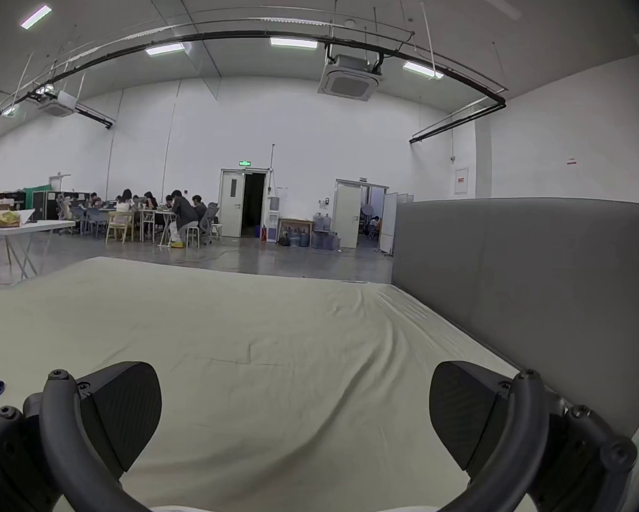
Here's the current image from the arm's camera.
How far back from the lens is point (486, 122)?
~631.8 centimeters.
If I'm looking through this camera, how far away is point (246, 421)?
~34.9 centimeters.
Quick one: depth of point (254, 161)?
~680.6 centimeters.
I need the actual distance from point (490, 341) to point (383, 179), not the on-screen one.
~758.9 centimeters.
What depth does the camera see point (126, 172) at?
~602.7 centimeters.
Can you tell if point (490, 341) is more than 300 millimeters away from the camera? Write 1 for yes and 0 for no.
1
